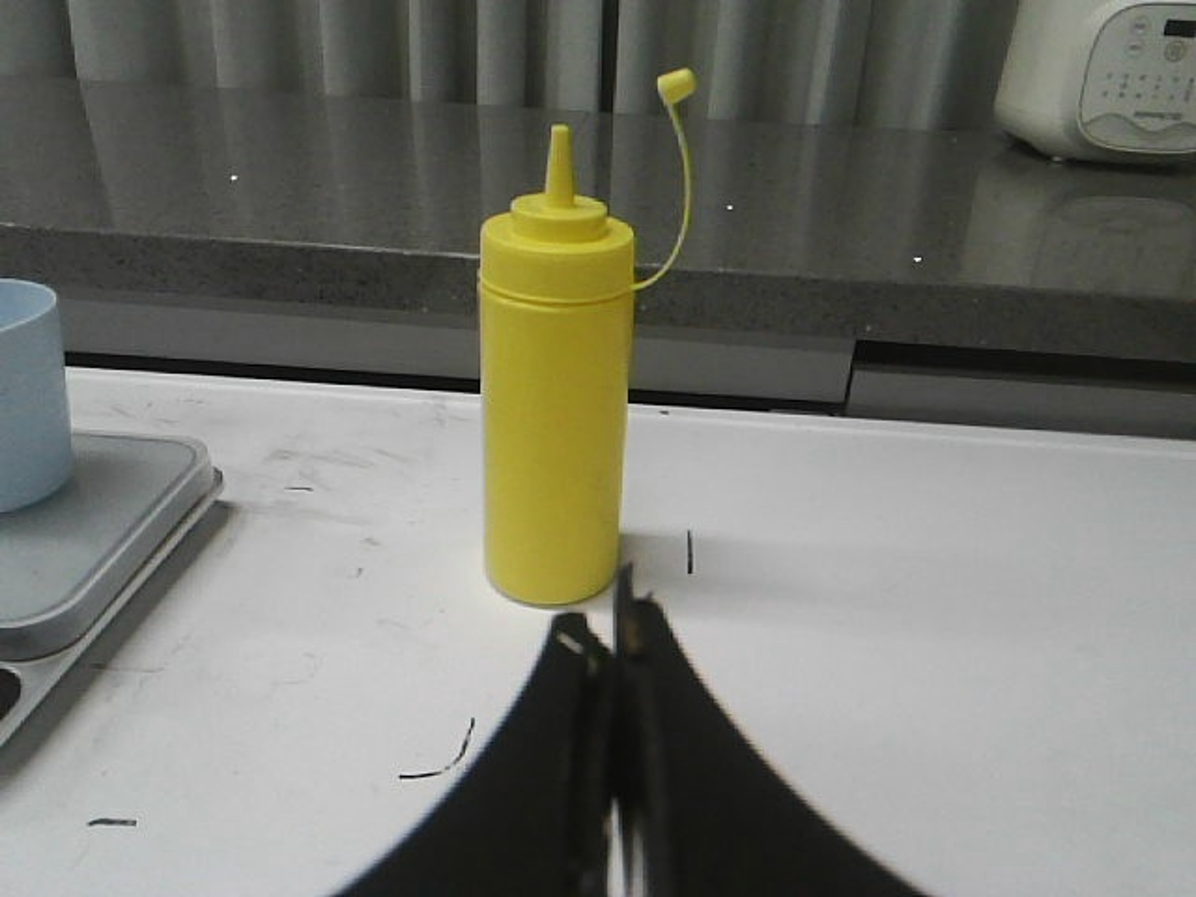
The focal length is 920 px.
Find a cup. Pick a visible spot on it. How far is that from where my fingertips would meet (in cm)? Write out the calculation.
Where the fingertips would meet: pixel (615, 679), depth ~ 11.7 cm
Cup: pixel (34, 415), depth ~ 38.5 cm
Ahead = object depth - fingertip depth = 38.5 - 11.7 = 26.8 cm
Right of the fingertips ~ -23.4 cm
Down from the fingertips ~ -3.6 cm
Straight-line distance = sqrt(ahead**2 + right**2 + down**2) = sqrt(26.8**2 + (-23.4)**2 + (-3.6)**2) = 35.8 cm
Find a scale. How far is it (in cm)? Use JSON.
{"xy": [81, 550], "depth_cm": 37.6}
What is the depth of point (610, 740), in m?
0.091
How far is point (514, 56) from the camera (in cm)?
109.7
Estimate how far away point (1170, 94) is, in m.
0.807
